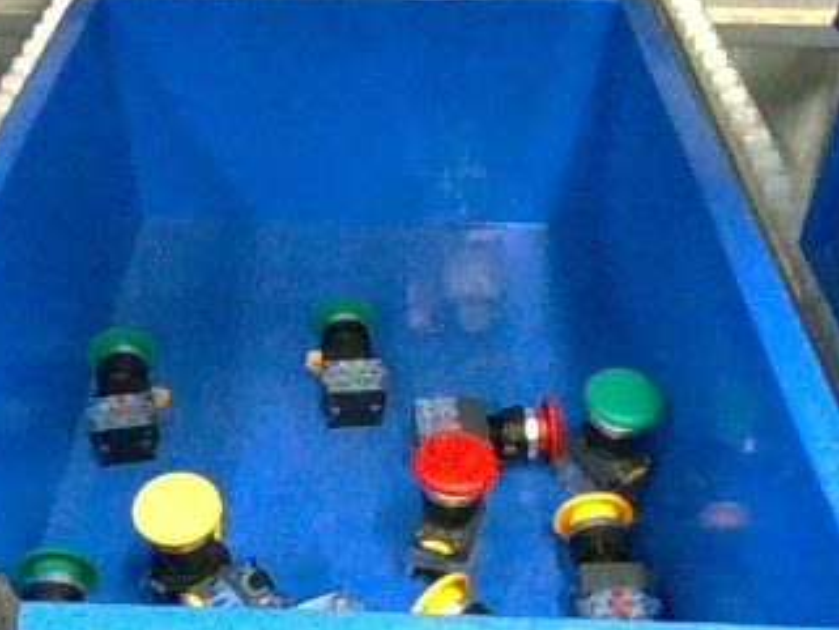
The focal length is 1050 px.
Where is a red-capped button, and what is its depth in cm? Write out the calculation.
Position in the image: (453, 464)
Opposite edges: (411, 466), (497, 466)
Size in pixels = 497 − 411 = 86 px
True size ≈ 4.2 cm
Distance = focal length × true size / size in pixels = 1050 × 4.2 / 86 = 51.3 cm
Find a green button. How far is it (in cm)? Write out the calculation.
Position in the image: (620, 398)
Opposite edges: (586, 401), (662, 401)
Size in pixels = 662 − 586 = 76 px
True size ≈ 3.7 cm
Distance = focal length × true size / size in pixels = 1050 × 3.7 / 76 = 51.1 cm
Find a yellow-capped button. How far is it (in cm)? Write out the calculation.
Position in the image: (179, 508)
Opposite edges: (131, 511), (220, 511)
Size in pixels = 220 − 131 = 89 px
True size ≈ 4.1 cm
Distance = focal length × true size / size in pixels = 1050 × 4.1 / 89 = 48.4 cm
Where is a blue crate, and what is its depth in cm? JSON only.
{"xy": [220, 158], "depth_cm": 74.8}
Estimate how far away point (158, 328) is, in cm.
67.7
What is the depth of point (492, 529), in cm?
54.9
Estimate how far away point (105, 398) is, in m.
0.587
